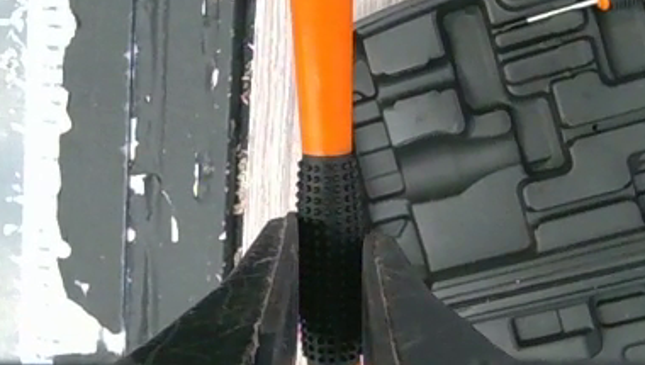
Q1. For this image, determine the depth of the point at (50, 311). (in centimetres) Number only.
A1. 45.0

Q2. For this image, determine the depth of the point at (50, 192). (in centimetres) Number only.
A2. 44.2

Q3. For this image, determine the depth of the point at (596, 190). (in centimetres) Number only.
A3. 35.1

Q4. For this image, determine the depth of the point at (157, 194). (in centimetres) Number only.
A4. 42.8

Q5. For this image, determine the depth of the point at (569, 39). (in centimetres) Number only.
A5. 35.1

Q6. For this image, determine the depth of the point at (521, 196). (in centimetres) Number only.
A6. 36.3

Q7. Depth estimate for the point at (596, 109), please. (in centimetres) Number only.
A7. 34.7

